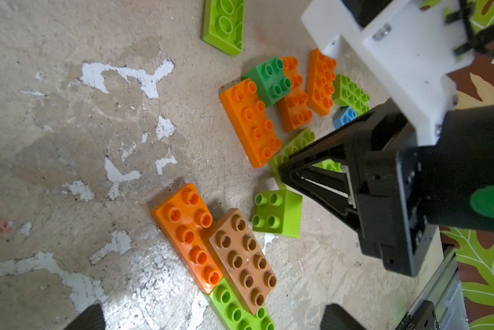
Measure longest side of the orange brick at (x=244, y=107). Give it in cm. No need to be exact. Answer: ~6 centimeters
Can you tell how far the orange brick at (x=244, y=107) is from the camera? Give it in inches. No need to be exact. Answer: ~8 inches
